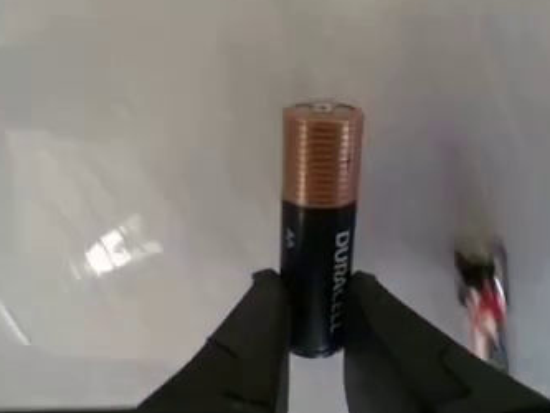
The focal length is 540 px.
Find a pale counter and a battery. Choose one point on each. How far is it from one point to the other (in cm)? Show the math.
Pale counter: at (38, 106), depth ≈ 15.7 cm
Battery: at (322, 223), depth ≈ 9.3 cm
Offset across the image ≈ 8.3 cm
Depth offset = 15.7 - 9.3 = 6.4 cm
Straight-line distance = sqrt(offset across the image^2 + depth offset^2) = sqrt(8.3^2 + 6.4^2) = 10.5 cm
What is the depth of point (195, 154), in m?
0.142
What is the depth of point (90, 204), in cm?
16.0
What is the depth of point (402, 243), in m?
0.128
